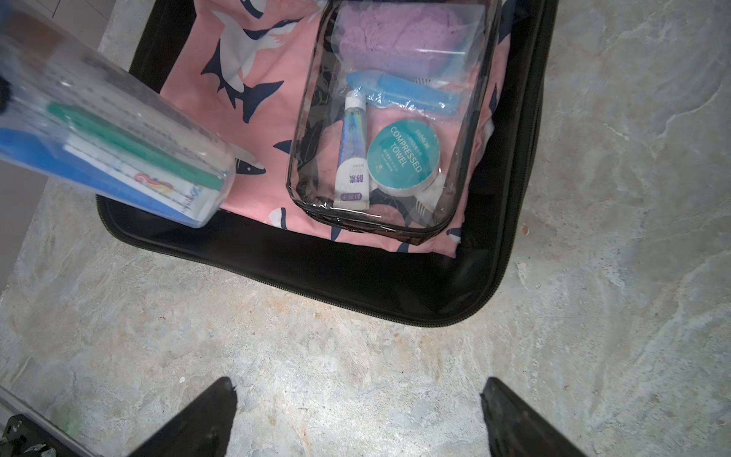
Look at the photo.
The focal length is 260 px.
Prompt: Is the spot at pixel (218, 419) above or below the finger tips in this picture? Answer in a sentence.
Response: In the picture, the spot at pixel (218, 419) is below the finger tips.

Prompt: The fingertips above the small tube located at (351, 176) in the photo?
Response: No.

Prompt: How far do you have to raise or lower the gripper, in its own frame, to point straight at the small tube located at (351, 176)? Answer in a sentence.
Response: The up/down move of the end effector in its own frame that lines it up with the small tube located at (351, 176) is 0.034 m up.

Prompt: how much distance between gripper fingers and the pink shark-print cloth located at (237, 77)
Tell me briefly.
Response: approx 0.308 m

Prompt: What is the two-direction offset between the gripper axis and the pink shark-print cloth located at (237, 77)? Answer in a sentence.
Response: You'd move 0.119 m to the left and 0.115 m up.

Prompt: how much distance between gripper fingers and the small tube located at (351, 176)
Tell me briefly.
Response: approx 0.180 m

